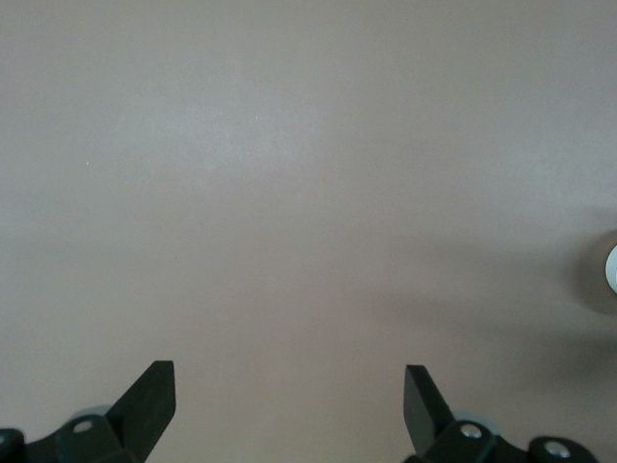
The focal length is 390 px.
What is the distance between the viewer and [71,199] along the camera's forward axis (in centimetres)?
64.7

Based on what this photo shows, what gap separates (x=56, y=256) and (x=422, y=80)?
25.70 inches

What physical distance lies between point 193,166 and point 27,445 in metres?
0.547

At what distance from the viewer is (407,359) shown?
610 millimetres

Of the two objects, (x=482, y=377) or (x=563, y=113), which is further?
(x=482, y=377)

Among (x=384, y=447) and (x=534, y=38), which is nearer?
(x=534, y=38)

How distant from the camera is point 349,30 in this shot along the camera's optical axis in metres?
0.567

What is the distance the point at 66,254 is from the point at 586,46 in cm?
85.3

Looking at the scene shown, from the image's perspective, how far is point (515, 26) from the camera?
1.771ft

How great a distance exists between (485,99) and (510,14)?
11.6 cm

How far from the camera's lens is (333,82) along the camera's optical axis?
577 mm

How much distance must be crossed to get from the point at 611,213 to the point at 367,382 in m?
0.441

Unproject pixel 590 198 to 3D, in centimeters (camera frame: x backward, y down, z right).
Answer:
(-55.2, -4.8, 40.6)

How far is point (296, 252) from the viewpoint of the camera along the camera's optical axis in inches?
24.12

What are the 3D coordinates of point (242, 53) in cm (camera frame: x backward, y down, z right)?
(-58.8, -26.5, -9.9)

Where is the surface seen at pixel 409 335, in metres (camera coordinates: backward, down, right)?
(-0.606, 0.163, 0.159)

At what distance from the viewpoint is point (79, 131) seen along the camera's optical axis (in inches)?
24.88

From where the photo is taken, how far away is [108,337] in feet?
2.191

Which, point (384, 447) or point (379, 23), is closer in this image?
point (379, 23)

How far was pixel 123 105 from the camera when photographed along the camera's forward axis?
2.030 ft

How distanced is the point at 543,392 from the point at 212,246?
1.861 ft
